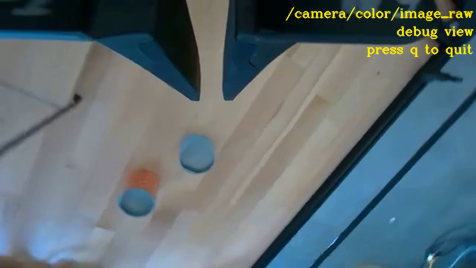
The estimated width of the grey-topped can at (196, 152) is 2.4 in.
